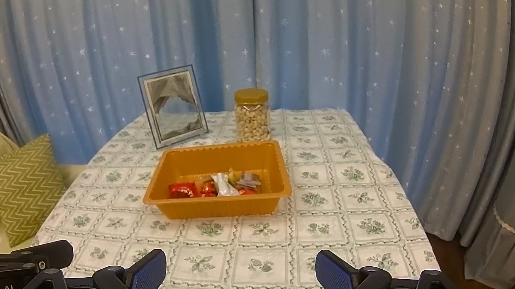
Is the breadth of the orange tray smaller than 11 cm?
no
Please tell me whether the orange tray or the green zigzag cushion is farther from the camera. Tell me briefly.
The green zigzag cushion, I'd say.
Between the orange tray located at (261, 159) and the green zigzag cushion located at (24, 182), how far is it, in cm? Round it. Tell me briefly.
Straight line: 99 cm.
